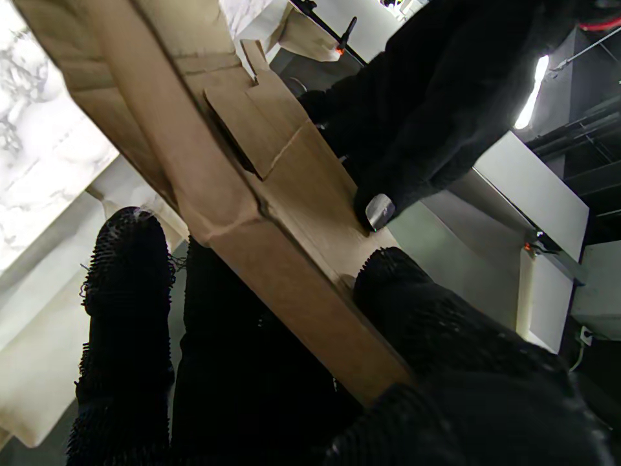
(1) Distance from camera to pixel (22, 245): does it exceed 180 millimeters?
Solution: yes
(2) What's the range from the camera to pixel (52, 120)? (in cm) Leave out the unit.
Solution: 28.9
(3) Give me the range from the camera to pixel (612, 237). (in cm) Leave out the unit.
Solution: 251.1
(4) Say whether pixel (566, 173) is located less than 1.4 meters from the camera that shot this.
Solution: no
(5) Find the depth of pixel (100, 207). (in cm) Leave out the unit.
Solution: 67.7
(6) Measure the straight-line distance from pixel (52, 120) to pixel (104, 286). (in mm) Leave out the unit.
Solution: 281
